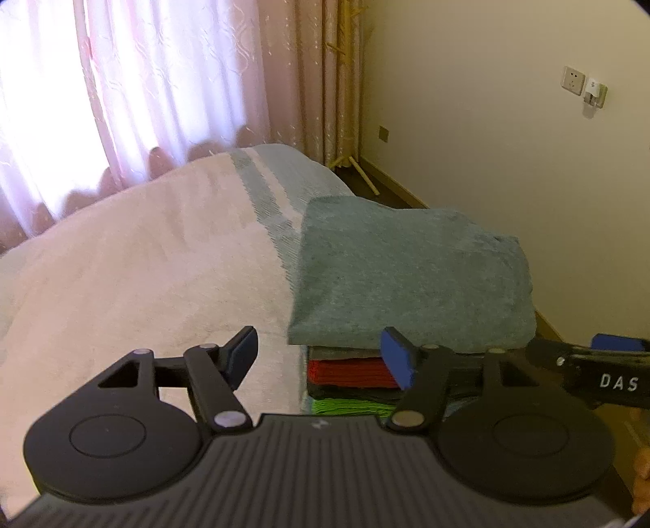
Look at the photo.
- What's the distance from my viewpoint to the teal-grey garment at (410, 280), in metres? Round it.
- 0.33m
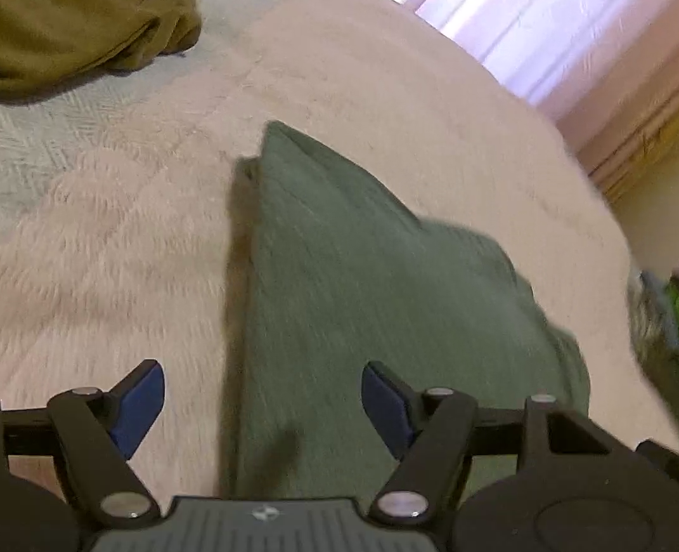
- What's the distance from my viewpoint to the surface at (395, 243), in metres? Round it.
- 0.29m
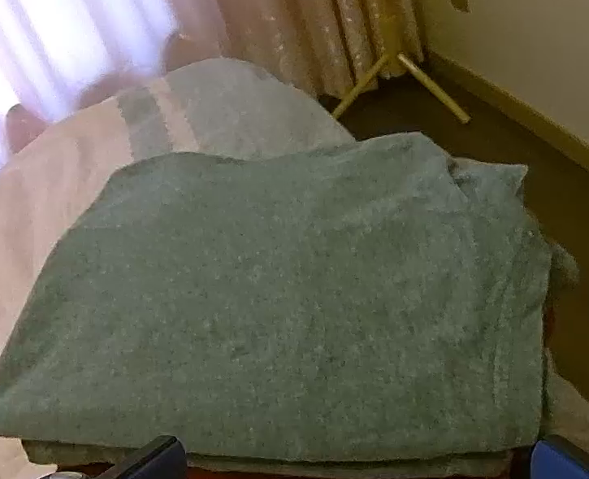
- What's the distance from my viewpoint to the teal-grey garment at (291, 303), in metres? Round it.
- 0.31m
